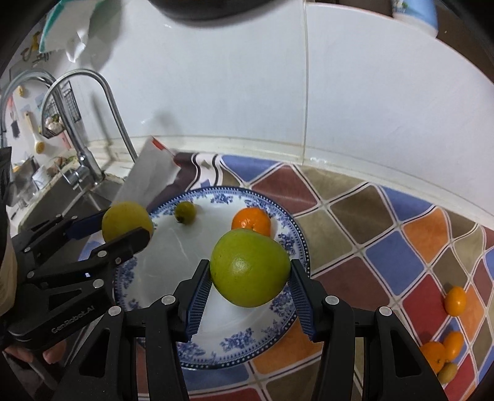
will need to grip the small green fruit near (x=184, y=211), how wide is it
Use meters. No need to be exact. Approx. 0.03 meters
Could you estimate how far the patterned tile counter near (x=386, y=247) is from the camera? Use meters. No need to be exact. Approx. 0.18 meters
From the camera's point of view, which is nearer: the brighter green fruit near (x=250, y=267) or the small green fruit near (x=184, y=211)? The brighter green fruit
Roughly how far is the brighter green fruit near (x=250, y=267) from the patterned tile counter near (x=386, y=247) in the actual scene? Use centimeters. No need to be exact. Approx. 19 centimeters
